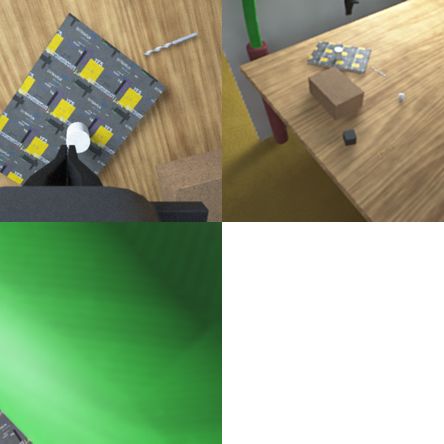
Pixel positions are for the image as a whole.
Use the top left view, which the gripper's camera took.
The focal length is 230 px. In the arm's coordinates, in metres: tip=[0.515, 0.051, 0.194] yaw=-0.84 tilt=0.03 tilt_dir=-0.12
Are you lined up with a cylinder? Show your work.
Cylinder: pixel (78, 136)
Where the gripper would land: (71, 106)
Offset right in the image ≈ 0.010 m
Offset up in the image ≈ -0.031 m
Image right, in the arm's axes = (cos(yaw), sin(yaw)) = (cos(-0.84), sin(-0.84)) = (0.667, -0.745)
Image up, in the arm's axes = (-sin(yaw), cos(yaw)) = (0.745, 0.667)
Move = offset right × image right + offset up × image up = 0.010 × (0.667, -0.745) + (-0.031) × (0.745, 0.667) = (-0.016, -0.028) m
Goal = tip + move = (0.515, 0.051) + (-0.016, -0.028) = (0.499, 0.023) m
Distance to move = √((-0.016)² + (-0.028)²) = 0.032 m
Lined up (within 0.02 m)? 0.032 ≥ 0.02, so no
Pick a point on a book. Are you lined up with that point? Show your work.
Book: pixel (68, 97)
Where the gripper would land: (71, 106)
Offset right in the image ≈ -0.003 m
Offset up in the image ≈ 0.012 m
Image right, in the arm's axes = (cos(yaw), sin(yaw)) = (cos(-0.84), sin(-0.84)) = (0.667, -0.745)
Image up, in the arm's axes = (-sin(yaw), cos(yaw)) = (0.745, 0.667)
Move = offset right × image right + offset up × image up = -0.003 × (0.667, -0.745) + 0.012 × (0.745, 0.667) = (0.007, 0.010) m
Goal = tip + move = (0.515, 0.051) + (0.007, 0.010) = (0.522, 0.061) m
Distance to move = √(0.007² + 0.010²) = 0.012 m
Lined up (within 0.02 m)? 0.012 < 0.02, so yes
